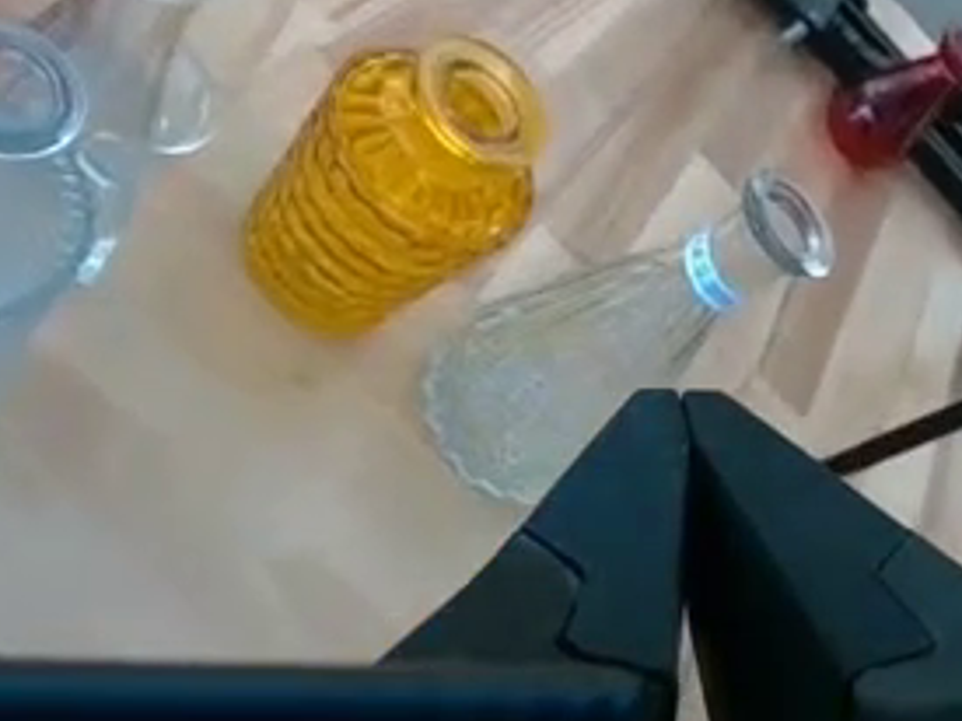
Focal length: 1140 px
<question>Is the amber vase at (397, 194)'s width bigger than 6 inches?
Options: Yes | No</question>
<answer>No</answer>
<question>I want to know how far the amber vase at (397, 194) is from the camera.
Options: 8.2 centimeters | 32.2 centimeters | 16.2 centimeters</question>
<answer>32.2 centimeters</answer>
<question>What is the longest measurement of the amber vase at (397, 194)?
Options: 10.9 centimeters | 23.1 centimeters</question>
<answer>10.9 centimeters</answer>
